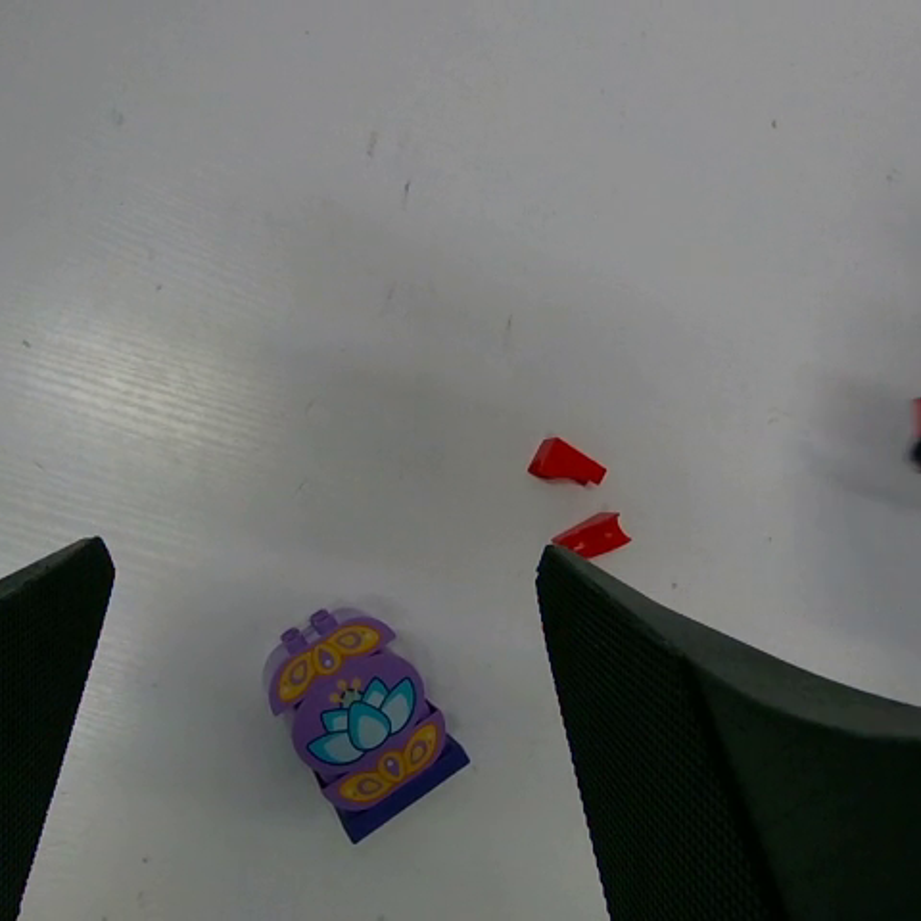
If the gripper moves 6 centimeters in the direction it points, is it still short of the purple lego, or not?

no

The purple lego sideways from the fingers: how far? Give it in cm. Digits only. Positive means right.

1.7

